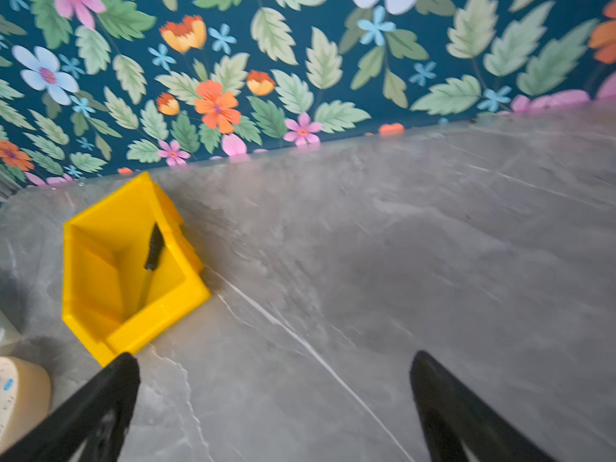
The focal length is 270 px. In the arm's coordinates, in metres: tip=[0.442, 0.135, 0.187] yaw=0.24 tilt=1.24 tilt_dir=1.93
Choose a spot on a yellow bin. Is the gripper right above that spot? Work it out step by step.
Yellow bin: pixel (107, 233)
Spot straight below the gripper: (332, 429)
Gap right in the image ≈ -0.264 m
Gap up in the image ≈ 0.207 m
Image right, in the arm's axes = (cos(yaw), sin(yaw)) = (cos(0.24), sin(0.24)) = (0.971, 0.238)
Image up, in the arm's axes = (-sin(yaw), cos(yaw)) = (-0.238, 0.971)
Move = gap right × image right + gap up × image up = -0.264 × (0.971, 0.238) + 0.207 × (-0.238, 0.971) = (-0.306, 0.138) m
Target = tip + move = (0.442, 0.135) + (-0.306, 0.138) = (0.136, 0.273) m
Distance to move = √((-0.306)² + 0.138²) = 0.336 m
Lined up (within 0.02 m)? 0.336 ≥ 0.02, so no
